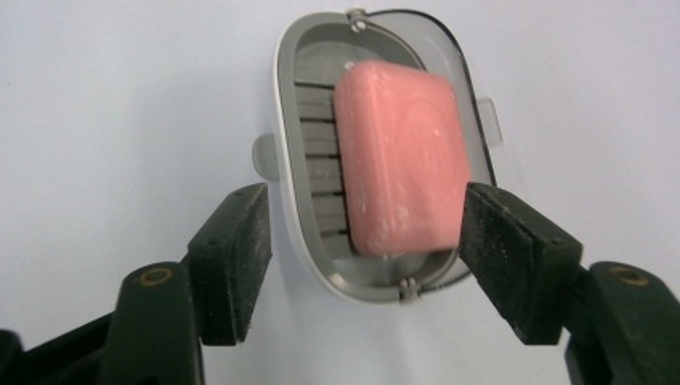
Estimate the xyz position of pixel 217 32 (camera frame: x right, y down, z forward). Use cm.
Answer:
(-7.3, -9.5, 20.6)

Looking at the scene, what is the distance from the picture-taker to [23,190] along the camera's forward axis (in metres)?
0.188

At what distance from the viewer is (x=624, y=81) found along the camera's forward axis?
0.202 m

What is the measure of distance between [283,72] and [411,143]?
5.8 cm

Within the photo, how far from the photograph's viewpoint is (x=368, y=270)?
13.6 centimetres

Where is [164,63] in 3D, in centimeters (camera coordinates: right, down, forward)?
(-10.2, -7.5, 20.3)

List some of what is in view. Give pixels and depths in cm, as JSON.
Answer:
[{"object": "open grey soap dish", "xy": [297, 199], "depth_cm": 12.5}, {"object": "pink soap bar", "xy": [401, 158], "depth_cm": 13.2}]

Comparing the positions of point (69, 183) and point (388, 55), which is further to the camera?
point (69, 183)

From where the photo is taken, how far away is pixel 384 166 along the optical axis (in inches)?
5.09

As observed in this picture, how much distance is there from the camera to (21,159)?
19.1 cm

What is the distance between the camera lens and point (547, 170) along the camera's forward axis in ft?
0.630

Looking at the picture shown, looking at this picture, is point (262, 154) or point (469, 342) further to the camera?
point (469, 342)

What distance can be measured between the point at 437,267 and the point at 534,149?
0.107m

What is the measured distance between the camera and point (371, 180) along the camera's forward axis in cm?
13.0

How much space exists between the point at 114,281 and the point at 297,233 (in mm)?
121

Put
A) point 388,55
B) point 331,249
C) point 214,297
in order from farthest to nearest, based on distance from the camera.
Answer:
point 388,55 → point 331,249 → point 214,297

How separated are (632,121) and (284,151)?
20.1cm

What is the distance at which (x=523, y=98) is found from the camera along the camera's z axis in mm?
200
